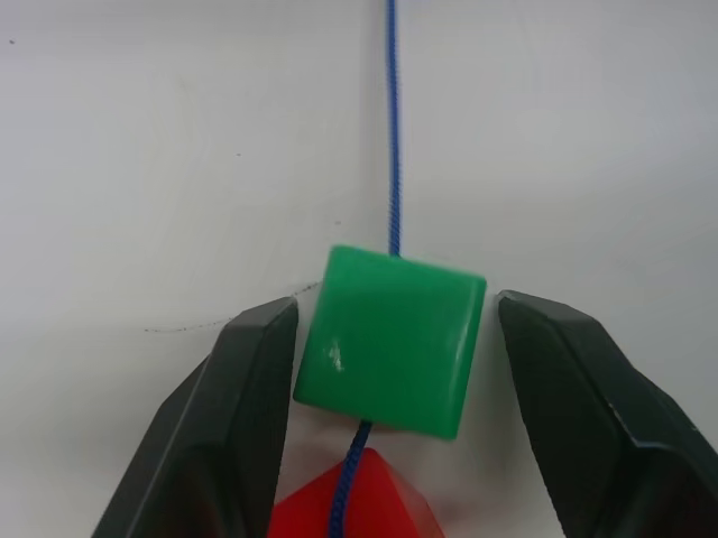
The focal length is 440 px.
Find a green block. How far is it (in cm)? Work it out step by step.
Position in the image: (395, 325)
Endpoints: (373, 421), (410, 261)
Apparent size = sqrt((410 - 373)^2 + (421 - 261)^2) = 164 px
Real size: about 3.1 cm
Distance from the camera = focal length * real size / apparent size = 440 * 3.1 / 164 = 8.3 cm
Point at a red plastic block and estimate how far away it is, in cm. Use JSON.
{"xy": [303, 516], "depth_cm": 8.4}
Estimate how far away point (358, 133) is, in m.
0.118
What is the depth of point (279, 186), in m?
0.116
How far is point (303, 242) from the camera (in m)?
0.113
